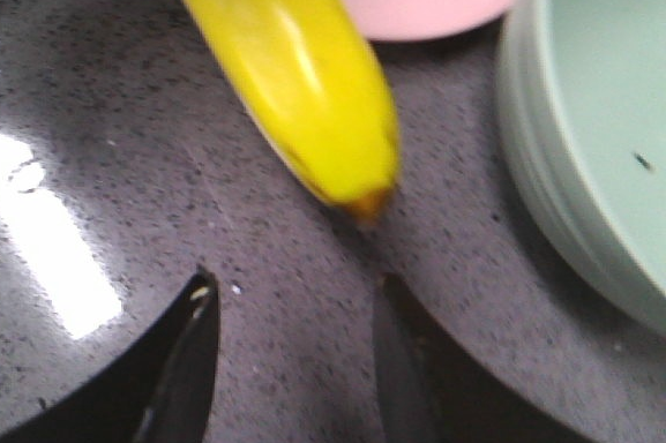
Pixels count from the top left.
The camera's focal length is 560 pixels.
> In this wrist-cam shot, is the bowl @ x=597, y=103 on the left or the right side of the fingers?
right
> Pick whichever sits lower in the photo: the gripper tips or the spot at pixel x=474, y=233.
the gripper tips
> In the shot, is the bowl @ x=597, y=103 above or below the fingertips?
above
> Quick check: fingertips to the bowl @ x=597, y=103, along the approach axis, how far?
about 15.6 centimeters
